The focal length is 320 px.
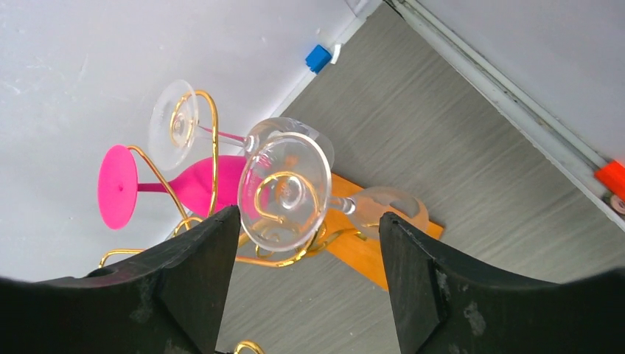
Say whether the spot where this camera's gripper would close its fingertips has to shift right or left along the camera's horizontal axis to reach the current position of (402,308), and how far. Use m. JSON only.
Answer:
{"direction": "right", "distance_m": 0.033}

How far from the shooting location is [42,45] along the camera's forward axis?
15.14 inches

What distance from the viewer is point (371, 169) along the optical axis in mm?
523

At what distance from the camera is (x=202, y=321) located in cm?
10.0

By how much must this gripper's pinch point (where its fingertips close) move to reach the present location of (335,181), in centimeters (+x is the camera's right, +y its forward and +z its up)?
(3.9, 38.6, 1.2)

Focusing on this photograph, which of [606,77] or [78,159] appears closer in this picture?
[606,77]

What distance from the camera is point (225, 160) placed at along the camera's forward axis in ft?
1.200

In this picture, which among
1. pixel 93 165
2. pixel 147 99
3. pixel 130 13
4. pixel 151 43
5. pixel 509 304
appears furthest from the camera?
pixel 93 165

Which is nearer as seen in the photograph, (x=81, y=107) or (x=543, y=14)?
(x=543, y=14)

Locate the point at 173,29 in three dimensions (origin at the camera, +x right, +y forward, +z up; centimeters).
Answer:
(-19.9, 44.6, 21.0)

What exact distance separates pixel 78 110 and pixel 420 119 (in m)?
0.514

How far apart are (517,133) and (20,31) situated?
615 millimetres

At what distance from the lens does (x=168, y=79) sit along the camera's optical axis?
19.79 inches

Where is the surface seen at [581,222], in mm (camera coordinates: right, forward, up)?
(308, 364, -51)

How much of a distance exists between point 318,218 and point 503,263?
33.9 centimetres

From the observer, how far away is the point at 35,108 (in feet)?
1.438

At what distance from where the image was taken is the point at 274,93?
0.638 meters

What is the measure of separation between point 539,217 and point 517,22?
0.234 meters

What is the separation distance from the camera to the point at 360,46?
1.843 feet

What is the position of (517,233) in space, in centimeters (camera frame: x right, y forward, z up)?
(25.6, 39.8, -7.0)

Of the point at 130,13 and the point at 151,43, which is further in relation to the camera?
the point at 151,43

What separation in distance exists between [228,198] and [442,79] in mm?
355

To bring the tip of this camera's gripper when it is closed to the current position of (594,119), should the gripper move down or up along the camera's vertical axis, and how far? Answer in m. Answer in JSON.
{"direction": "up", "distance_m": 0.074}

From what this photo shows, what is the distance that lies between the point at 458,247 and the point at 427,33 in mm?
326

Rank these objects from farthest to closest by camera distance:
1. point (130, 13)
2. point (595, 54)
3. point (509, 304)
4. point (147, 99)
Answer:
point (147, 99) > point (130, 13) > point (595, 54) > point (509, 304)

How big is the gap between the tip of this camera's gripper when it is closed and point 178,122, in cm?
14.7

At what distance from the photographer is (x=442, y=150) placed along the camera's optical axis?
1.516ft
